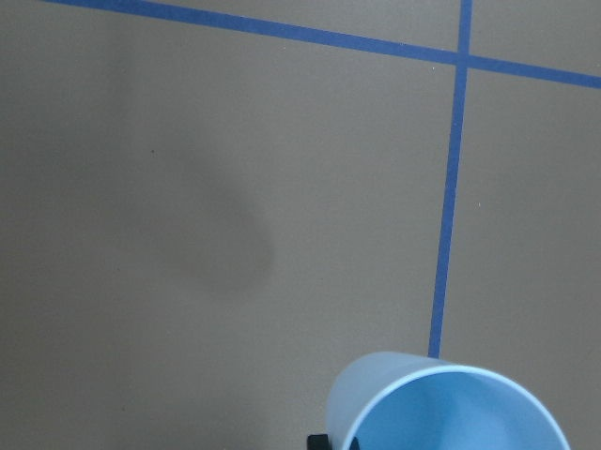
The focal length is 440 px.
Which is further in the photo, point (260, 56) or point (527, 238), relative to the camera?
point (527, 238)

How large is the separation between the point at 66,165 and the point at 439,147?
27.0cm

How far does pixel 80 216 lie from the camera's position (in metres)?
0.291

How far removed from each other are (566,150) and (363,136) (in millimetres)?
183

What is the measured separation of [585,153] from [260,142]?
0.919ft

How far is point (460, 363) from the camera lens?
0.363 m

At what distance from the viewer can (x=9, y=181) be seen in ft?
0.919

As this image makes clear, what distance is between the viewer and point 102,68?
287 mm

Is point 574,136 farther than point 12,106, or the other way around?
point 574,136

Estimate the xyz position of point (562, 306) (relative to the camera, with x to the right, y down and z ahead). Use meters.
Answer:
(0.230, 0.070, 0.381)

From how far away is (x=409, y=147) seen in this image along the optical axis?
338mm

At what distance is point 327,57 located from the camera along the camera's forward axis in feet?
1.045

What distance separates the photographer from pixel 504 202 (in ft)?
1.181

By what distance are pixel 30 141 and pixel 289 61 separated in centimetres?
18.1

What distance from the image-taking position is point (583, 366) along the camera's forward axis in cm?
39.1

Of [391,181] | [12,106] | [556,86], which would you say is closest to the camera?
[12,106]

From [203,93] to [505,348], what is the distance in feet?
1.049

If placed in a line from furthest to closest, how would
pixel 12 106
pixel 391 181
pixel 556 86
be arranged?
pixel 556 86, pixel 391 181, pixel 12 106

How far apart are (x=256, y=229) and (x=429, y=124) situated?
6.19 inches

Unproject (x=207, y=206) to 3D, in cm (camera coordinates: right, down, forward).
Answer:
(-6.6, -1.4, 30.9)

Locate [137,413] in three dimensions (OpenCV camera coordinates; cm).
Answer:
(-11.6, 13.3, 30.9)

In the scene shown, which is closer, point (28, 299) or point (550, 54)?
point (28, 299)

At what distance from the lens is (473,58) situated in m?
0.344
